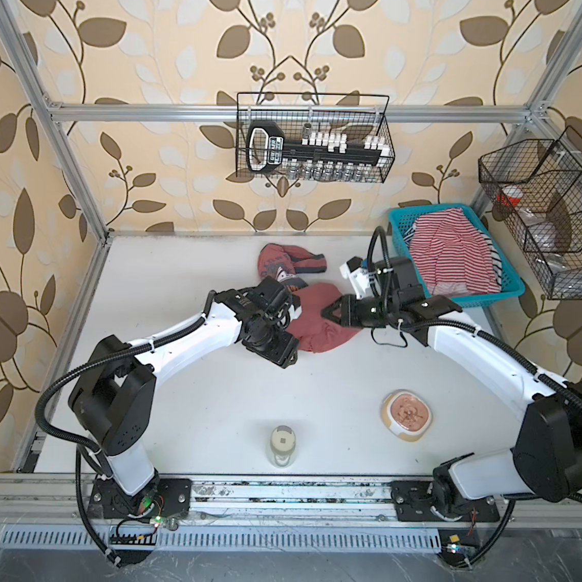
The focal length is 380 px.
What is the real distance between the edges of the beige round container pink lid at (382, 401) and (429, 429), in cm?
10.9
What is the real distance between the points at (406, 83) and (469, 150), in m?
0.28
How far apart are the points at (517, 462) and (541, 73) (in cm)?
87.1
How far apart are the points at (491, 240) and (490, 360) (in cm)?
69.0
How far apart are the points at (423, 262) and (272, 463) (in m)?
0.69
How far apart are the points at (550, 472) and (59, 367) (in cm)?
103.0
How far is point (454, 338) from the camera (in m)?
0.56
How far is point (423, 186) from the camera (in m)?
1.12
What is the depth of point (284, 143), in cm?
83.8
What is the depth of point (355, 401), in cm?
88.2
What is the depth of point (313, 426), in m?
0.85
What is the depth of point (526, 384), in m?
0.46
